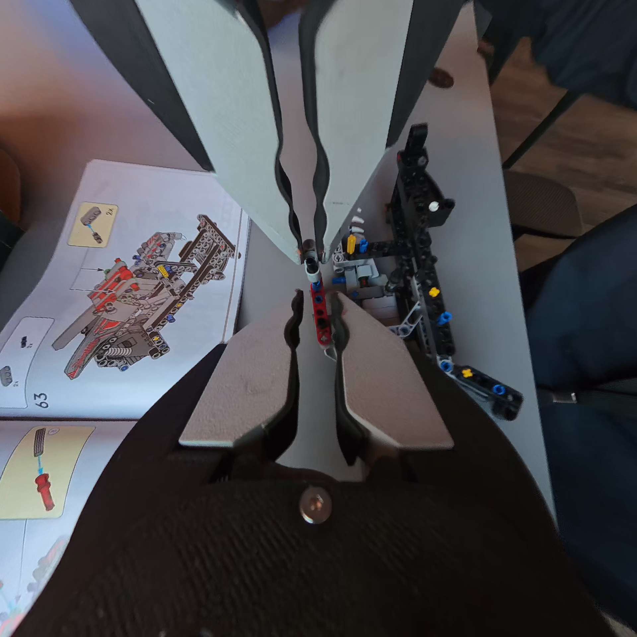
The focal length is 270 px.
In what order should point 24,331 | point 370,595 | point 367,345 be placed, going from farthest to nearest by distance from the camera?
1. point 24,331
2. point 367,345
3. point 370,595

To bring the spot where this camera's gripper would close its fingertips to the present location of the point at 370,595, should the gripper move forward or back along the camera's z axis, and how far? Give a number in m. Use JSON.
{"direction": "back", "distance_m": 0.112}

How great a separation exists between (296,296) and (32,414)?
163mm

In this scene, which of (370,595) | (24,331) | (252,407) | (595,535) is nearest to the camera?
(370,595)

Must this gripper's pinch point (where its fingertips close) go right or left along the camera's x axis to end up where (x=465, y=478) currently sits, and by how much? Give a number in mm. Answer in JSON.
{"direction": "right", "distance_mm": 32}

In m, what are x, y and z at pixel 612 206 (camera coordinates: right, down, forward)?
(1.584, -0.602, 1.441)

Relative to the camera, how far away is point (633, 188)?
4.939 ft

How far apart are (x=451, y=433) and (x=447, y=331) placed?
0.086 m

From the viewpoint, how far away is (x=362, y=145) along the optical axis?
9.0cm

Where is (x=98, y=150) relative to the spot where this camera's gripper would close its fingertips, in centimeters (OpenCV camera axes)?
(-17.7, -12.1, 6.4)

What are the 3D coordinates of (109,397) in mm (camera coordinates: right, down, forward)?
(-118, 45, 152)

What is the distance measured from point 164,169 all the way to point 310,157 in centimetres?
12.4

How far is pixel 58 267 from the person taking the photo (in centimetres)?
18.0

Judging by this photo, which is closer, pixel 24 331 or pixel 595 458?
pixel 24 331

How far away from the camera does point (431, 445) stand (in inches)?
2.51

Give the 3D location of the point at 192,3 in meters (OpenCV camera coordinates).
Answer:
(-0.028, -0.070, 0.060)

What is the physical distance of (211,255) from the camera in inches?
7.84

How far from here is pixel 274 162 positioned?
0.091 meters

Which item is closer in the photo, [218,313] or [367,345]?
[367,345]

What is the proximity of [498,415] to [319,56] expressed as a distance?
0.156 metres

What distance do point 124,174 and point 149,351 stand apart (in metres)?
0.153

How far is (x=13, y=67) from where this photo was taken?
23.0cm

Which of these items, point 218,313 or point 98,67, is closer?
point 218,313

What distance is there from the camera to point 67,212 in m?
0.195

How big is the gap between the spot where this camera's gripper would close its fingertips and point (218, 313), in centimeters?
7.5

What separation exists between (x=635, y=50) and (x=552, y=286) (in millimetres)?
188

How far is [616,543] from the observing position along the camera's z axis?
189mm
